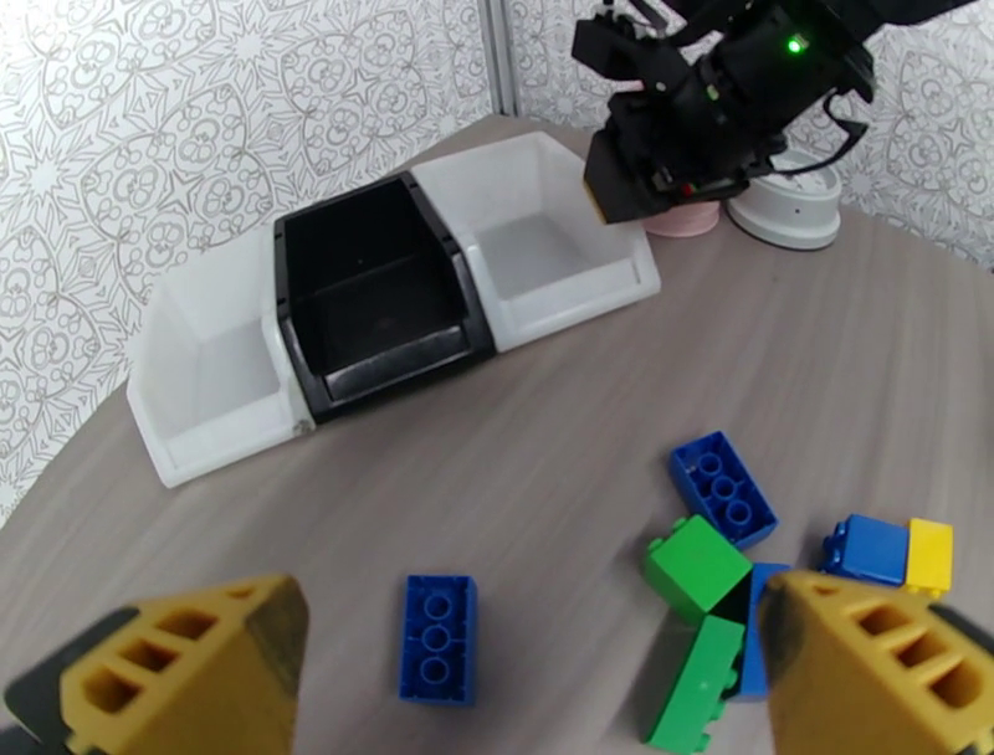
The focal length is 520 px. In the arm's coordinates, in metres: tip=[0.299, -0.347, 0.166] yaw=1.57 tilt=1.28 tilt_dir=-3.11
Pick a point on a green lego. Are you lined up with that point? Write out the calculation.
Green lego: at (695, 703)
Where the gripper would land if it went straight down: (558, 706)
Error right in the picture ≈ 0.057 m
Error up in the picture ≈ -0.009 m
Picture right, in the arm's axes = (cos(yaw), sin(yaw)) = (cos(1.57), sin(1.57)) = (0.001, 1.000)
Picture up, in the arm's axes = (-sin(yaw), cos(yaw)) = (-1.000, 0.001)
Move = error right × picture right + error up × picture up = 0.057 × (0.001, 1.000) + (-0.009) × (-1.000, 0.001) = (0.009, 0.057) m
New position = tip + move = (0.299, -0.347) + (0.009, 0.057) = (0.308, -0.290) m
Distance to move = √(0.009² + 0.057²) = 0.058 m
Lined up (within 0.02 m)? 0.058 ≥ 0.02, so no
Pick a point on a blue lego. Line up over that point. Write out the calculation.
Blue lego: at (440, 606)
Where the gripper would land if it went straight down: (558, 706)
Error right in the picture ≈ -0.055 m
Error up in the picture ≈ 0.050 m
Picture right, in the arm's axes = (cos(yaw), sin(yaw)) = (cos(1.57), sin(1.57)) = (0.001, 1.000)
Picture up, in the arm's axes = (-sin(yaw), cos(yaw)) = (-1.000, 0.001)
Move = error right × picture right + error up × picture up = -0.055 × (0.001, 1.000) + 0.050 × (-1.000, 0.001) = (-0.050, -0.055) m
New position = tip + move = (0.299, -0.347) + (-0.050, -0.055) = (0.249, -0.402) m
Distance to move = √((-0.050)² + (-0.055)²) = 0.074 m
Lined up already (within 0.02 m)? 0.074 ≥ 0.02, so no
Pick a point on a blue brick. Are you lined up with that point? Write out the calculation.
Blue brick: at (716, 486)
Where the gripper would land if it went straight down: (558, 706)
Error right in the picture ≈ 0.086 m
Error up in the picture ≈ 0.102 m
Picture right, in the arm's axes = (cos(yaw), sin(yaw)) = (cos(1.57), sin(1.57)) = (0.001, 1.000)
Picture up, in the arm's axes = (-sin(yaw), cos(yaw)) = (-1.000, 0.001)
Move = error right × picture right + error up × picture up = 0.086 × (0.001, 1.000) + 0.102 × (-1.000, 0.001) = (-0.102, 0.086) m
New position = tip + move = (0.299, -0.347) + (-0.102, 0.086) = (0.197, -0.261) m
Distance to move = √((-0.102)² + 0.086²) = 0.133 m
Lined up (within 0.02 m)? 0.133 ≥ 0.02, so no
